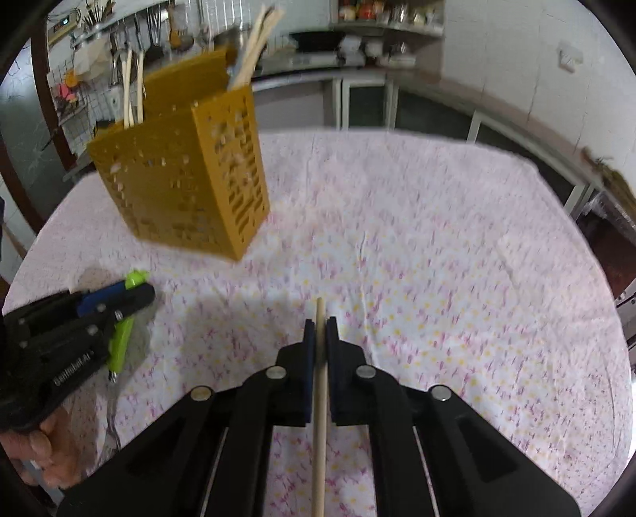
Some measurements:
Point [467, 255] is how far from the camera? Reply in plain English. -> Point [467, 255] has a depth from the camera of 193 millimetres.
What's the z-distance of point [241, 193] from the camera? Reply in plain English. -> Point [241, 193] has a depth from the camera of 182 millimetres.
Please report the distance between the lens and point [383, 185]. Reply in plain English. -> Looking through the camera, point [383, 185] is about 261 millimetres away.
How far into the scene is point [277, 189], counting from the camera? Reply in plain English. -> Seen from the camera, point [277, 189] lies at a depth of 262 millimetres.
